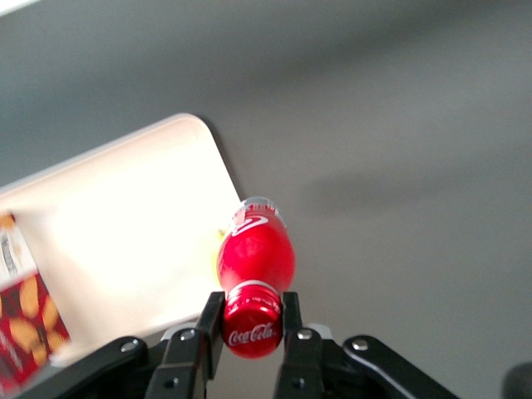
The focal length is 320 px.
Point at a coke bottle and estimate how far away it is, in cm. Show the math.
Pixel: (255, 265)
Opposite edges: (219, 277), (292, 277)
Apparent size = 292 - 219 = 73 px
True size ~ 4.1 cm
Depth = focal length * true size / apparent size = 320 * 4.1 / 73 = 18.0 cm
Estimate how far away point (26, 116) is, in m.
0.410
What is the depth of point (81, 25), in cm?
39.2
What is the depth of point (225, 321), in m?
0.132
